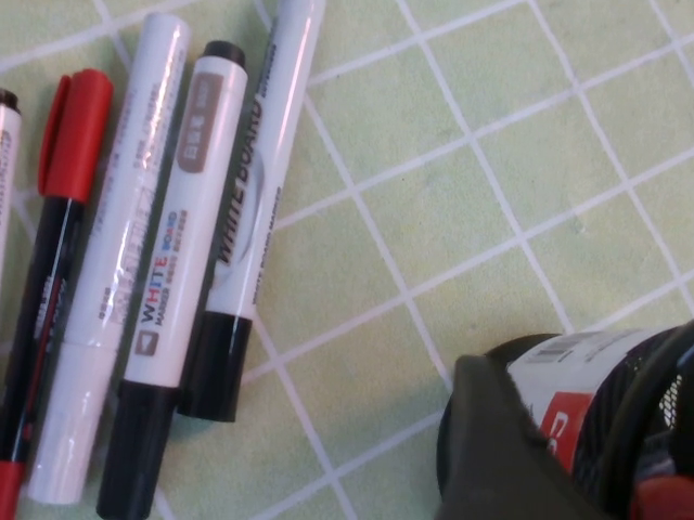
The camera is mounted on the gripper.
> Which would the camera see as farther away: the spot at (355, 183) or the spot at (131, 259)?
The spot at (355, 183).
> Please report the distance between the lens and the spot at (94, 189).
20.0 cm.
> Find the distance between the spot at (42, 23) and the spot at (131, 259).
8.3 cm.
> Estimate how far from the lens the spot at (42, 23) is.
20.6 cm.
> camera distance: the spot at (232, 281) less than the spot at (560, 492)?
No.
